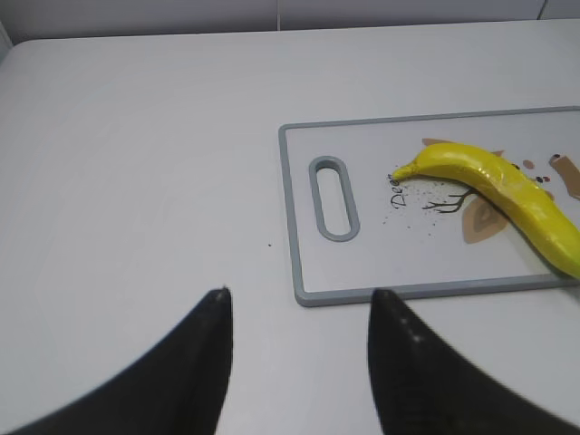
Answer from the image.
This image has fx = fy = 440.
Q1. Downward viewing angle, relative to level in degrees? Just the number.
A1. 51

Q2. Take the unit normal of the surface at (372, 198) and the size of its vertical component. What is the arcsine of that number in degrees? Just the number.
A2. 89

